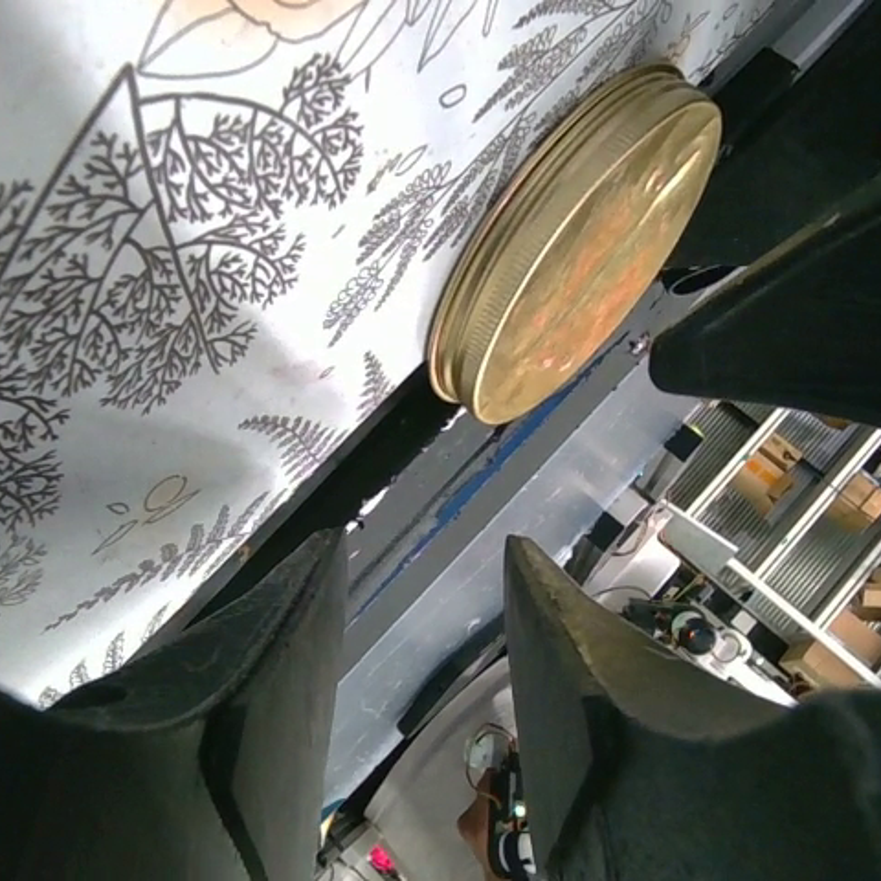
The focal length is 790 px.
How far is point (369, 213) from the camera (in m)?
0.113
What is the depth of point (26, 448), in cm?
9.1
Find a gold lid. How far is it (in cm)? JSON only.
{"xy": [558, 267], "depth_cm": 14.9}
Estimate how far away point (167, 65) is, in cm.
7.2
